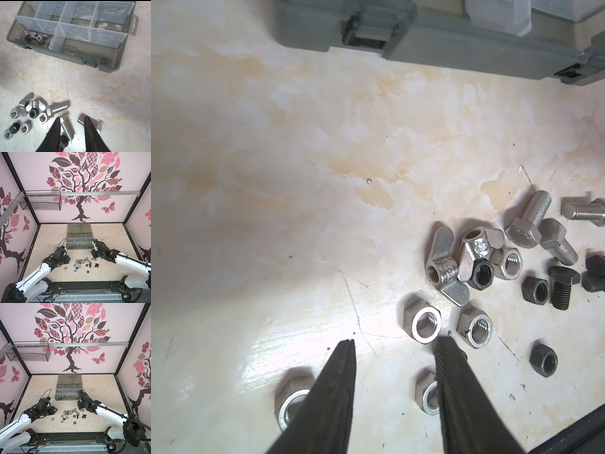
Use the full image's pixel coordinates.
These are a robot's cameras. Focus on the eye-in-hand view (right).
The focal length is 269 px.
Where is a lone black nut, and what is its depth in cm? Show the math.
Position in the image: (544, 360)
Edges: (531, 352), (556, 367)
Size in pixels = sqrt((556 - 531)^2 + (367 - 352)^2) = 29 px
Real size ≈ 2.4 cm
Distance from the camera = focal length * real size / size in pixels = 269 * 2.4 / 29 = 22.3 cm
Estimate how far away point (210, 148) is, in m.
0.145
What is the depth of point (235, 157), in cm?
15.0
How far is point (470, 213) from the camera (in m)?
0.218
